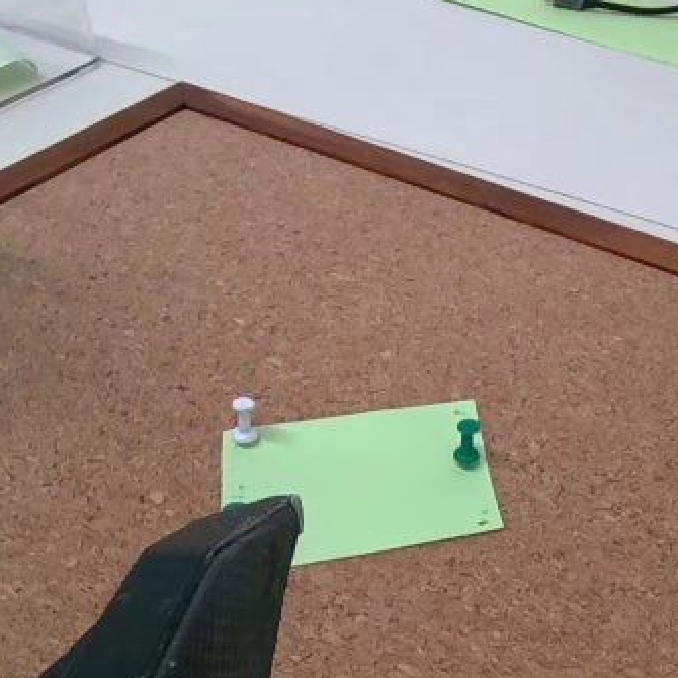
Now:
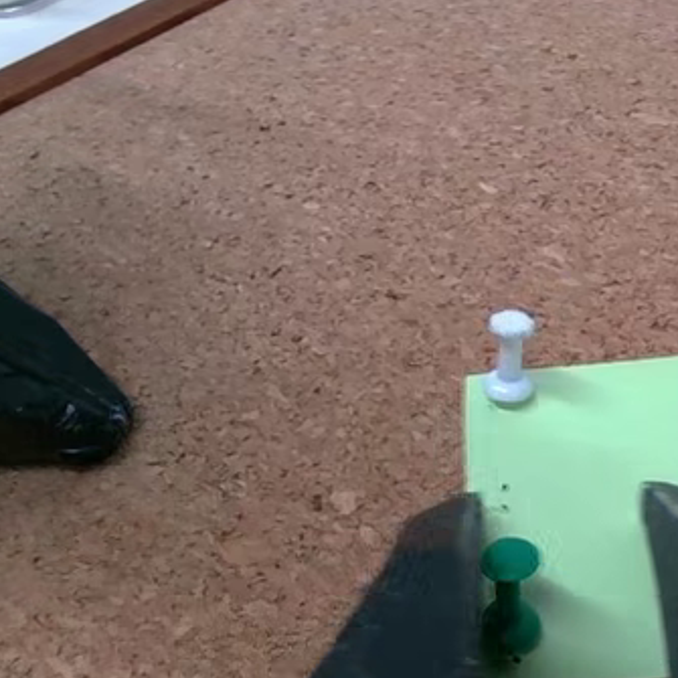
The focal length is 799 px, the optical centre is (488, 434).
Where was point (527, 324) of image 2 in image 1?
[251, 403]
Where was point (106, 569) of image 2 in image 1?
[23, 539]
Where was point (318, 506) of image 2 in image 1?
[142, 501]
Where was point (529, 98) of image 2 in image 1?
[268, 260]
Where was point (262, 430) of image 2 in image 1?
[107, 464]
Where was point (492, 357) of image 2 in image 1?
[237, 420]
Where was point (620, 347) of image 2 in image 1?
[307, 412]
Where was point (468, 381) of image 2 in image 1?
[223, 434]
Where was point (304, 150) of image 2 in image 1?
[122, 294]
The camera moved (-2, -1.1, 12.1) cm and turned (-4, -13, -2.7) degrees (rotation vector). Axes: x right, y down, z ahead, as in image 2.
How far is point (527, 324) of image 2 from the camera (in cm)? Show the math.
In image 1: (251, 403)
Lens distortion: small
With the camera's turn undone = (251, 403) rotated by (4, 13, 2.7) degrees = (441, 342)
Shift in x = 441 - 527 = -86 px
Pixels from centre = 441 - 488 = -47 px
Depth = (focal length × move right - pixels from centre × move ahead) / shift = (799 × (-2) - (-47) × 12.1) / (-86) = (-1598 - (-568.7)) / (-86) = -1029.3 / (-86) = 12.0 cm
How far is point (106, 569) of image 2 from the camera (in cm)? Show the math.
In image 1: (23, 539)
Lens distortion: small
With the camera's turn undone = (23, 539) rotated by (4, 13, 2.7) degrees = (240, 459)
Shift in x = 240 - 106 = 134 px
Pixels from centre = 240 - 488 = -248 px
Depth = (focal length × move right - pixels from centre × move ahead) / shift = (799 × (-2) - (-248) × 12.1) / 134 = (-1598 - (-3000.8)) / 134 = 1402.8 / 134 = 10.5 cm
